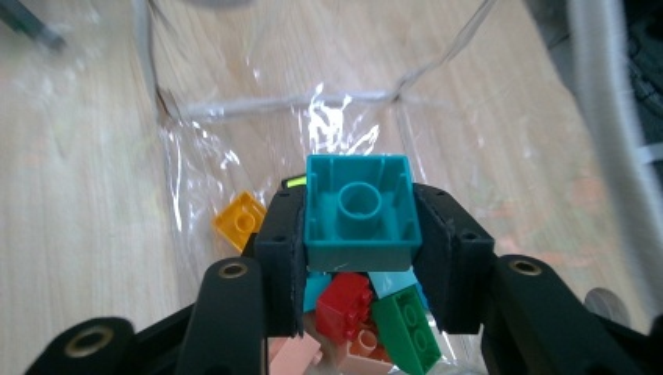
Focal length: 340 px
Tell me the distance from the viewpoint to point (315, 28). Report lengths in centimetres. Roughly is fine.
31 centimetres

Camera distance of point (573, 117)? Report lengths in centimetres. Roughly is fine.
37 centimetres

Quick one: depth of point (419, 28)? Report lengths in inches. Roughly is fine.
14 inches

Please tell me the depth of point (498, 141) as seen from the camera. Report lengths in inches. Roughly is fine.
13 inches

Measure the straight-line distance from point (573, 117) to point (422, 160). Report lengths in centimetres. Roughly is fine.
20 centimetres

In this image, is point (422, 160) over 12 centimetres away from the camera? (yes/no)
yes

